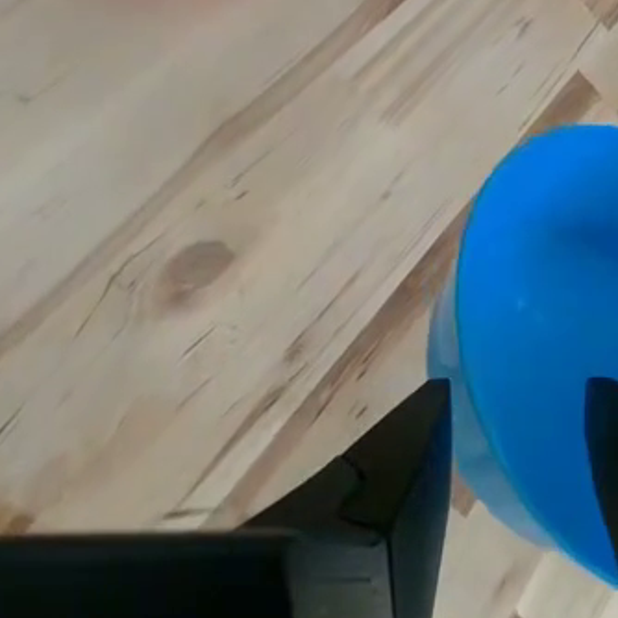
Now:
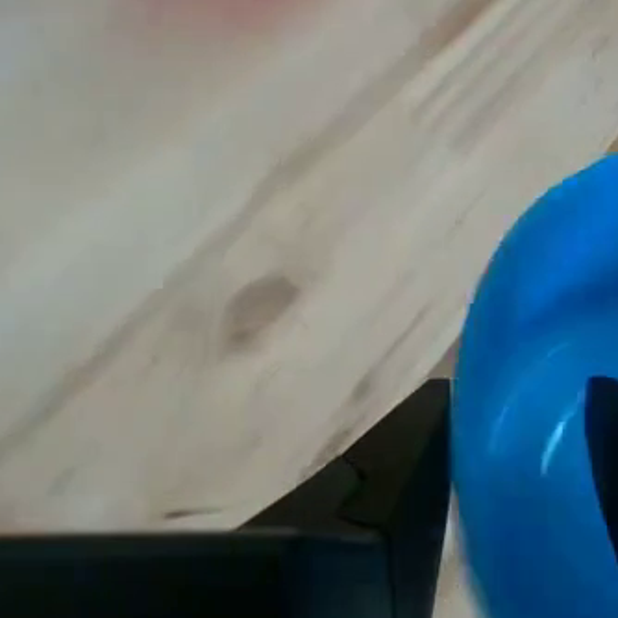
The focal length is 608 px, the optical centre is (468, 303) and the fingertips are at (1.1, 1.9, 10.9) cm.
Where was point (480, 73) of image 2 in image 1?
[412, 48]
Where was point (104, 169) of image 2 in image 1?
[39, 127]
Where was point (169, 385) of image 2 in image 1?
[105, 343]
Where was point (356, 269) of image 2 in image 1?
[291, 235]
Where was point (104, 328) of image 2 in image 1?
[38, 285]
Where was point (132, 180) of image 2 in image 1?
[68, 140]
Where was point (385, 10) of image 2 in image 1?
out of view
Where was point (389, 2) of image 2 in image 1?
out of view
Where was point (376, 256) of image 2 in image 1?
[310, 223]
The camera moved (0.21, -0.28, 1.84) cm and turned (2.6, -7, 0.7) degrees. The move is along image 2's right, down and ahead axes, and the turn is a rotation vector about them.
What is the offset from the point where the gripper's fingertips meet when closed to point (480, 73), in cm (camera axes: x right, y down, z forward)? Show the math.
Match in image 1: (412, 48)
Lens distortion: small
Corrected for the turn = (412, 48) rotated by (-2.6, 7, -0.7) degrees = (484, 81)
Parallax in y = 81 - 73 = 8 px, too small to triangulate
Depth by eye ≈ 27.8 cm
Right of the camera = (x - centre x) * depth / focal length = (480 - 468) * 27.8 / 608 = 0.5 cm
Down from the camera = (y - centre y) * depth / focal length = (73 - 303) * 27.8 / 608 = -10.5 cm
From the fingertips = (right, down, depth) - fingertips = (0.5, -10.5, 27.8) - (1.1, 1.9, 10.9) = (-0.6, -12.4, 16.9) cm
Is that point where the fingertips would close? no
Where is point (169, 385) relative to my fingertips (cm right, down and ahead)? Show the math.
Match in image 1: (105, 343)
Lens distortion: small
Corrected for the turn = (105, 343) rotated by (-2.6, 7, -0.7) degrees = (199, 371)
Parallax in x = 199 - 169 = 30 px
Pixels from centre = 199 - 468 = -269 px
Depth = (focal length * move right - pixels from centre * move ahead) / parallax = (608 * 0.21 - (-269) * 1.84) / 30 = (127.68 - (-494.96)) / 30 = 622.64 / 30 = 20.8 cm
Right of the camera = (x - centre x) * depth / focal length = (169 - 468) * 20.8 / 608 = -10.2 cm
Down from the camera = (y - centre y) * depth / focal length = (385 - 303) * 20.8 / 608 = 2.8 cm
From the fingertips = (right, down, depth) - fingertips = (-10.2, 2.8, 20.8) - (1.1, 1.9, 10.9) = (-11.3, 0.9, 9.9) cm
Is that point where the fingertips would close? no
